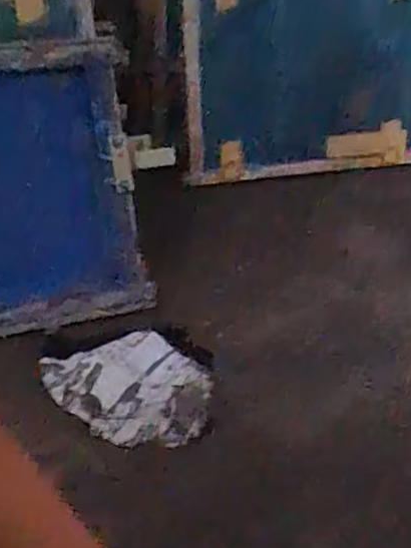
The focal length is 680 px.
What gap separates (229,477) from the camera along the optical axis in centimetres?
81.8

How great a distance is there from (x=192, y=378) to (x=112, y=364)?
0.374 ft

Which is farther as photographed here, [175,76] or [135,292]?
[175,76]

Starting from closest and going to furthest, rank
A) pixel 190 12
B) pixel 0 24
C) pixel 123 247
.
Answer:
pixel 0 24 → pixel 123 247 → pixel 190 12

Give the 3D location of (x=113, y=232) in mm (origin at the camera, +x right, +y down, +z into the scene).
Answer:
(-135, -60, 999)

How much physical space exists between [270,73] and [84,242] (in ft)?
2.379

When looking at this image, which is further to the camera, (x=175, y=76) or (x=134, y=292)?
(x=175, y=76)

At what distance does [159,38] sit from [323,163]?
395mm

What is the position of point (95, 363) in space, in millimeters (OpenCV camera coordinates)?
(-142, 115, 864)

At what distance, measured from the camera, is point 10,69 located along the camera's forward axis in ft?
2.949

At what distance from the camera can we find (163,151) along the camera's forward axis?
96.5 centimetres

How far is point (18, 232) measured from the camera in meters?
0.991

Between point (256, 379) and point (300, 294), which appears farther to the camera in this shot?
point (300, 294)

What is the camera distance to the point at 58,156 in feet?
3.178

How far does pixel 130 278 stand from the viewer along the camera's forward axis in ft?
3.288

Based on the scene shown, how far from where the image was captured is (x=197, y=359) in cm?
94.0

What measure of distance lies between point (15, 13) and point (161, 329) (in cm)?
47.7

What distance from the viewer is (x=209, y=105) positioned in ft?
5.451

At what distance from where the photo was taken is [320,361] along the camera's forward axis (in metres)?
0.958

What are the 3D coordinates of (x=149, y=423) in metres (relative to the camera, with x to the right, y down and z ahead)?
(-0.068, 0.184, 0.824)

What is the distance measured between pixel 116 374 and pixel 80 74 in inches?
16.33

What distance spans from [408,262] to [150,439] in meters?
0.491

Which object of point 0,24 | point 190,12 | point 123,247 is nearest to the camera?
point 0,24
